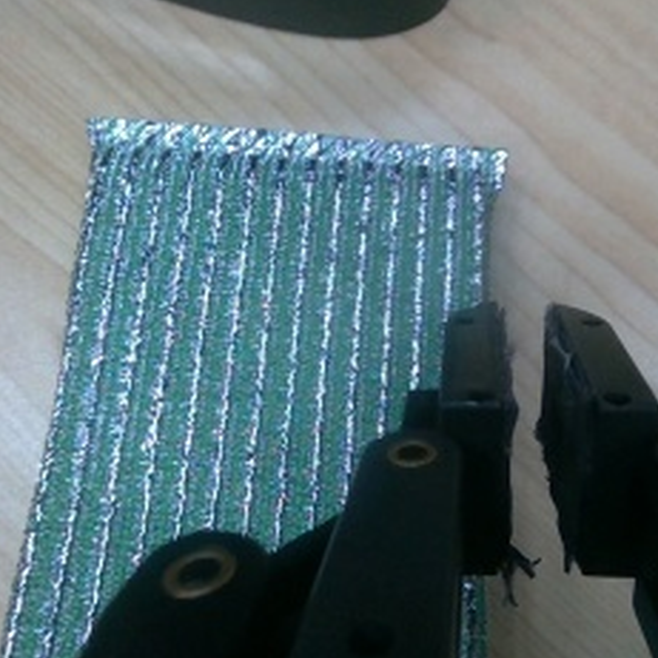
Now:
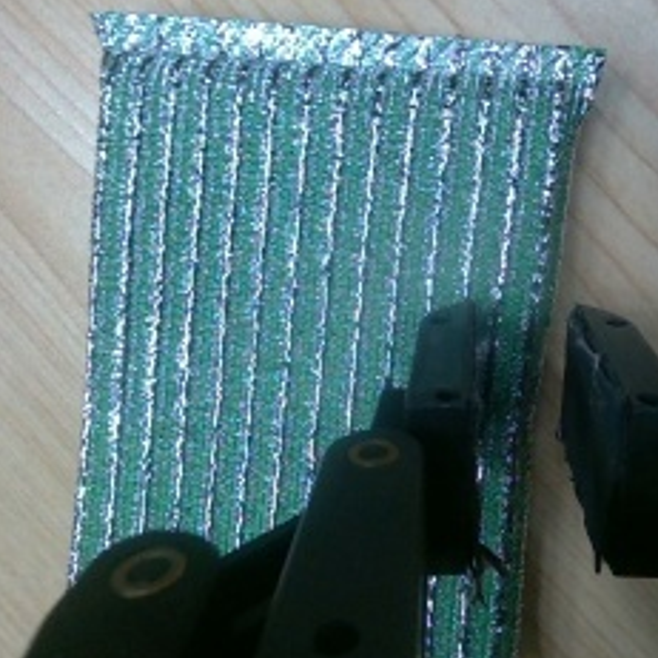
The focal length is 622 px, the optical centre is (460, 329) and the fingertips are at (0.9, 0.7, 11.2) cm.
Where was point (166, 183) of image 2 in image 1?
[151, 243]
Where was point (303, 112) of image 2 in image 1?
[277, 189]
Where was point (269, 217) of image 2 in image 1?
[245, 269]
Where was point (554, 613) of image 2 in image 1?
[502, 629]
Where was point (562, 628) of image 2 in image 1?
[511, 641]
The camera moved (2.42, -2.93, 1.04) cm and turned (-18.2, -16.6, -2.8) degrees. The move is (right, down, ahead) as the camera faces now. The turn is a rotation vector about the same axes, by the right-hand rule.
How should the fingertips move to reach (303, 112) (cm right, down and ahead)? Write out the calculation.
Match in image 1: (277, 189)
Lens distortion: small
With the camera's turn undone = (277, 189) rotated by (18.2, 16.6, 2.8) degrees = (465, -38)
Shift in x = 465 - 303 = 162 px
Pixels from centre = 465 - 460 = 5 px
Depth = (focal length * move right - pixels from centre * move ahead) / shift = (622 * 2.42 - 5 * 1.04) / 162 = (1505.24 - 5.2) / 162 = 1500.04 / 162 = 9.3 cm
Right of the camera = (x - centre x) * depth / focal length = (303 - 460) * 9.3 / 622 = -2.3 cm
Down from the camera = (y - centre y) * depth / focal length = (112 - 329) * 9.3 / 622 = -3.2 cm
From the fingertips = (right, down, depth) - fingertips = (-2.3, -3.2, 9.3) - (0.9, 0.7, 11.2) = (-3.2, -3.9, -1.9) cm
Would closing now pinch that exact spot? no
